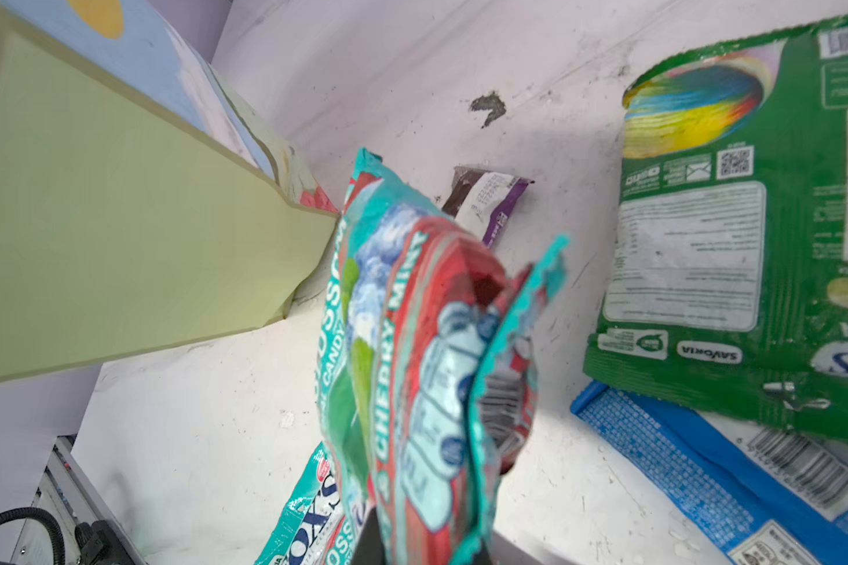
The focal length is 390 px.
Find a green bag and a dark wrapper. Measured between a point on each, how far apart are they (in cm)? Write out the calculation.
Green bag: pixel (799, 234), depth: about 14.8 cm
Dark wrapper: pixel (492, 204), depth: about 24.5 cm
Offset in the image plane: about 10.3 cm
Depth offset = 24.5 - 14.8 = 9.7 cm
Straight-line distance = sqrt(offset in the image plane^2 + depth offset^2) = sqrt(10.3^2 + 9.7^2) = 14.1 cm
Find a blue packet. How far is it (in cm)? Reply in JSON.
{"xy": [768, 505], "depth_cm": 14.7}
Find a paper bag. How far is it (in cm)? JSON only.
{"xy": [76, 234], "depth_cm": 12.7}
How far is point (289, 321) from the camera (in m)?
0.353
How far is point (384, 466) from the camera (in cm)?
7.5
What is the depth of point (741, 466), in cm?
15.6
